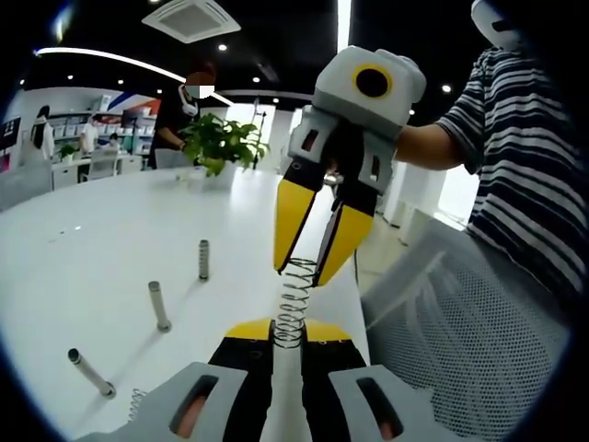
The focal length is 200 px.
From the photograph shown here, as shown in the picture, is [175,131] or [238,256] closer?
[238,256]

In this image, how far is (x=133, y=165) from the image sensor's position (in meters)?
2.14

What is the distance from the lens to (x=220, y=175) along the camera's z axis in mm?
739

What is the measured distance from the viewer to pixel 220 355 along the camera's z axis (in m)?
0.06

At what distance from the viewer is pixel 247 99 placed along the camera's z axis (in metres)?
4.51

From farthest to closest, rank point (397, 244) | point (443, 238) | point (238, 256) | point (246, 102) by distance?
1. point (246, 102)
2. point (397, 244)
3. point (238, 256)
4. point (443, 238)

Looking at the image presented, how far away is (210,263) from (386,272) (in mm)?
272

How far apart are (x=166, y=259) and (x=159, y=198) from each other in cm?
37.6

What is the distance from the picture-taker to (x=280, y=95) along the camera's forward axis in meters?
4.15

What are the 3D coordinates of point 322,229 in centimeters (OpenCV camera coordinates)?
(8.9, 0.5, 54.6)

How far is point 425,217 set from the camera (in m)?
2.89

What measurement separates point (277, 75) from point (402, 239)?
4370 millimetres

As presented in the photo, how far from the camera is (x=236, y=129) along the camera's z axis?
0.71 metres

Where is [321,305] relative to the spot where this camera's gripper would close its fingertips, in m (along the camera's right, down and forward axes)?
(0.038, 0.046, 0.132)

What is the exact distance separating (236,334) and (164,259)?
24.5 centimetres

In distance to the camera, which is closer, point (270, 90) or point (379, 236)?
point (379, 236)

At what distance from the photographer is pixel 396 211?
414.0 cm

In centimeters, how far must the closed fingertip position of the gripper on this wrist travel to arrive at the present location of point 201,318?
12.7

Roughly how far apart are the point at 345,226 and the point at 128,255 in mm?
322

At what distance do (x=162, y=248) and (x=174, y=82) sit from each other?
5271 millimetres

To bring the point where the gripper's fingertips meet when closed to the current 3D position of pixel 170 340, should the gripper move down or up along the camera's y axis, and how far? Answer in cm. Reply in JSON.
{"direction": "down", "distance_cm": 5.1}

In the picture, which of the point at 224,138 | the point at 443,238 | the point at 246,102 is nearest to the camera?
the point at 443,238

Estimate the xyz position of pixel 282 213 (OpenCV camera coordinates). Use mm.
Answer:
(-5, -8, 100)

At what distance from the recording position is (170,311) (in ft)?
0.57

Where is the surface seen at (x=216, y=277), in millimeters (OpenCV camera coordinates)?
(-105, 70, 255)

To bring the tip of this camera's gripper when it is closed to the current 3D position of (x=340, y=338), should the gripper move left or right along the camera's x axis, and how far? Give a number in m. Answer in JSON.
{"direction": "right", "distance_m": 0.020}
